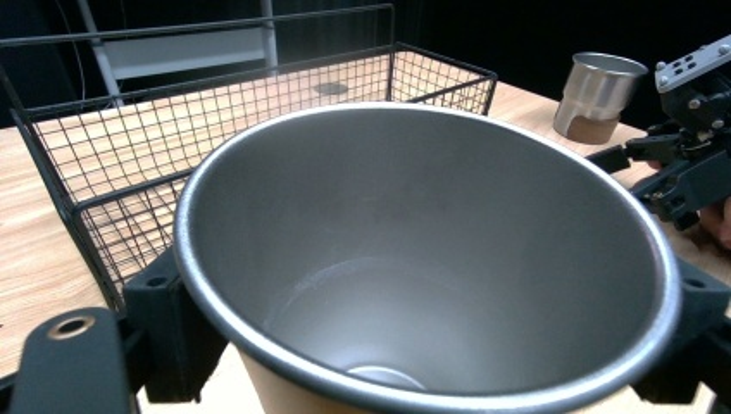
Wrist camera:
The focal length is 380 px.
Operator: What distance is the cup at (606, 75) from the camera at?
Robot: Somewhere near 39.7 cm.
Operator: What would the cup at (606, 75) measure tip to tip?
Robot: 11.0 cm end to end.
